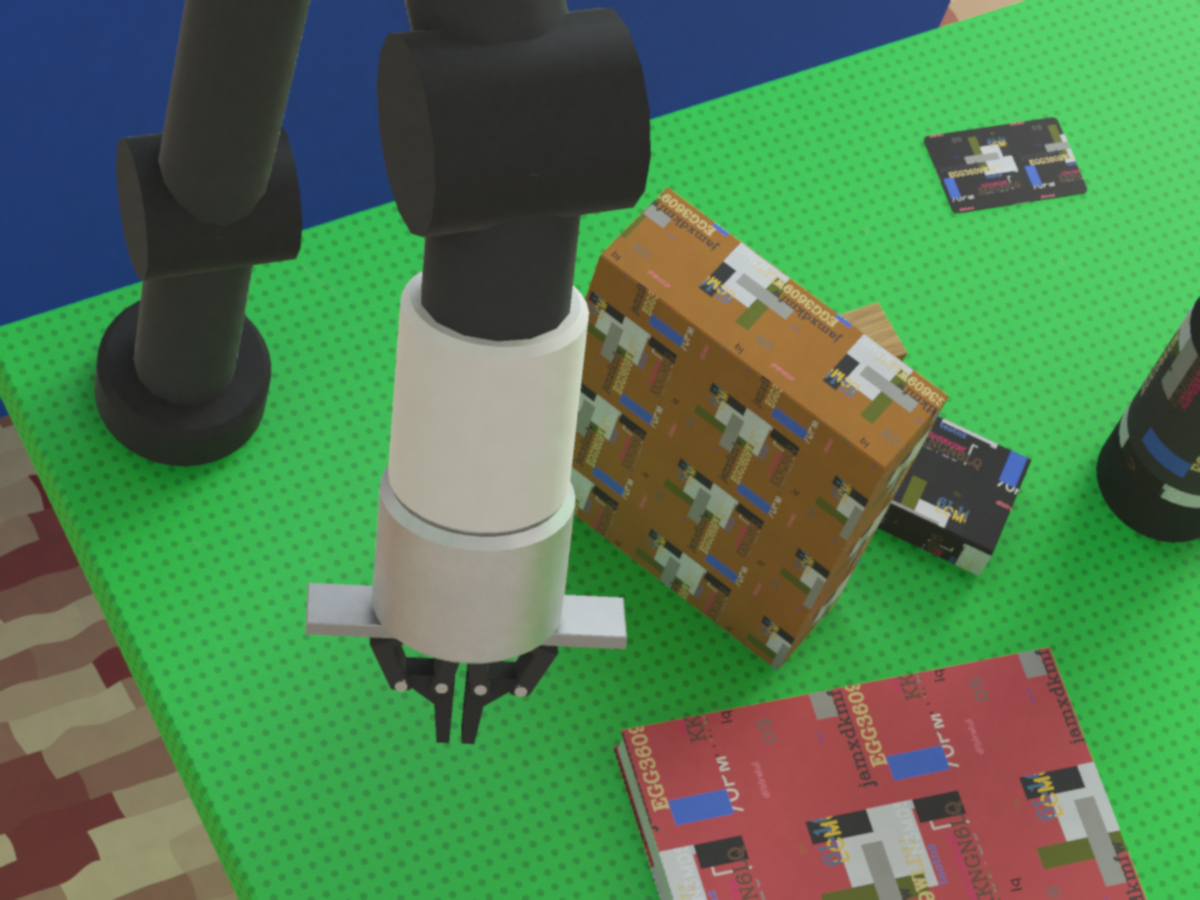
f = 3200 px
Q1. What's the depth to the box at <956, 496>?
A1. 1.69 metres

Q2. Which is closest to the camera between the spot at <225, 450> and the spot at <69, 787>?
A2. the spot at <225, 450>

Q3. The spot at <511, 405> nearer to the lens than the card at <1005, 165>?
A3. yes

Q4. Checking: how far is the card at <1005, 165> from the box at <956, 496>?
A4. 0.24 metres

